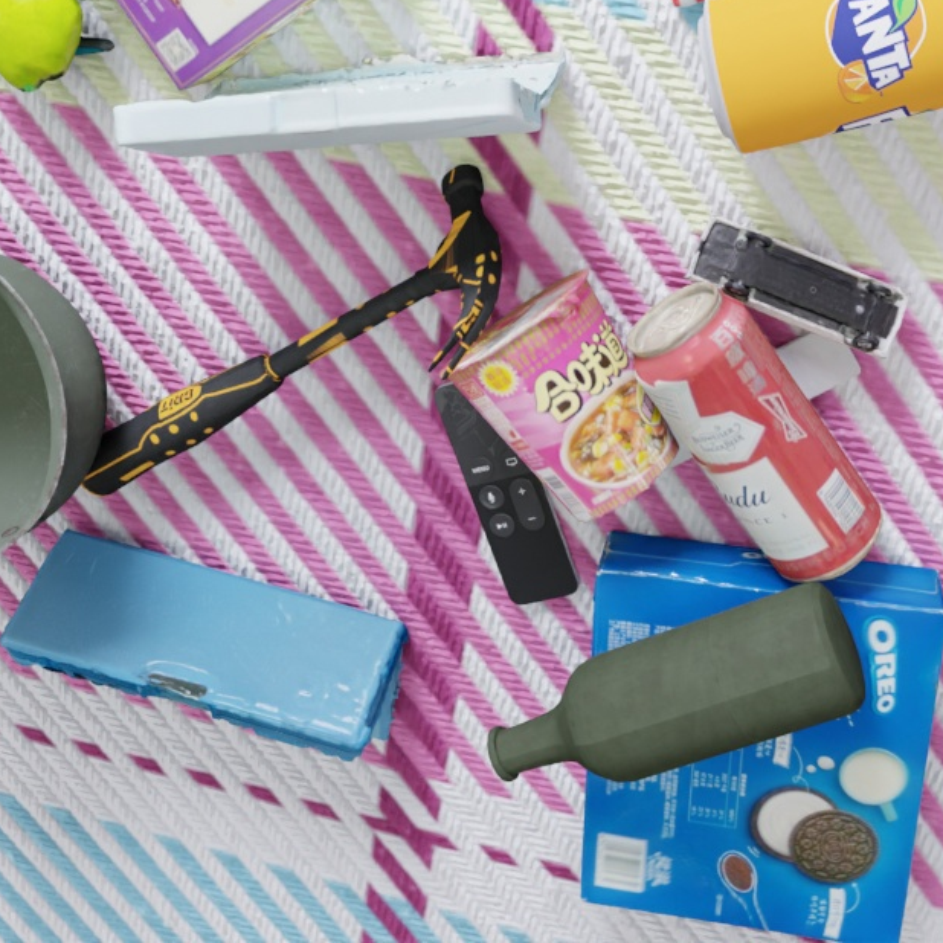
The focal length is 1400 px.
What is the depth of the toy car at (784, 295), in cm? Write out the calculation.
Edges: (697, 247), (899, 328)
Physical size ≈ 11.4 cm
Size in pixels = √((899 − 697)² + (328 − 247)²) = 218 px
Depth = focal length × physical size / size in pixels = 1400 × 11.4 / 218 = 73.2 cm
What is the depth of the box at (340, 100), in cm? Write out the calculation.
Edges: (112, 123), (554, 89)
Physical size ≈ 22.0 cm
Size in pixels = √((554 − 112)² + (123 − 89)²) = 443 px
Depth = focal length × physical size / size in pixels = 1400 × 22.0 / 443 = 69.5 cm
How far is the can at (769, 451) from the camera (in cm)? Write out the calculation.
Edges: (682, 288), (874, 546)
Physical size ≈ 17.0 cm
Size in pixels = √((874 − 682)² + (546 − 288)²) = 322 px
Depth = focal length × physical size / size in pixels = 1400 × 17.0 / 322 = 73.9 cm
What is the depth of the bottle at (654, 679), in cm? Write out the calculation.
Edges: (489, 762), (855, 638)
Physical size ≈ 20.9 cm
Size in pixels = √((855 − 489)² + (762 − 638)²) = 386 px
Depth = focal length × physical size / size in pixels = 1400 × 20.9 / 386 = 75.8 cm
